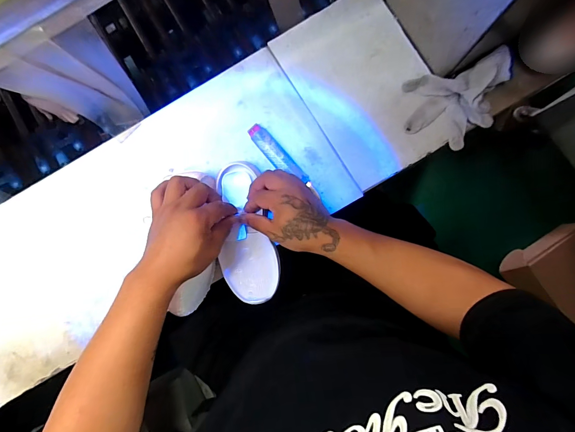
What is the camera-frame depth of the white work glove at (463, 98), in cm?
46.5
